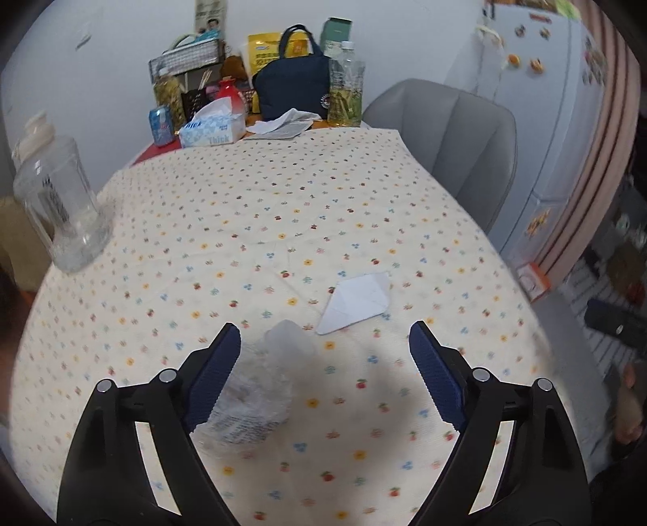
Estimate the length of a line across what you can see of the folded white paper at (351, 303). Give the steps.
True size ≈ 3.7 cm
Edges: (343, 279), (358, 322)
Size in pixels = sqrt((358 - 343)^2 + (322 - 279)^2) = 46 px
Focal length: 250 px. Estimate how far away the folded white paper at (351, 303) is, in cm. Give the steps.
Depth = focal length * true size / size in pixels = 250 * 3.7 / 46 = 20.1 cm
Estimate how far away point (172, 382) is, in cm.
6.2
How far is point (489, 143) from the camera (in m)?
0.482
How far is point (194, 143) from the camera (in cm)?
46.2
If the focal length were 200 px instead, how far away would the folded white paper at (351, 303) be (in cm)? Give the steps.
Depth = focal length * true size / size in pixels = 200 * 3.7 / 46 = 16.1 cm
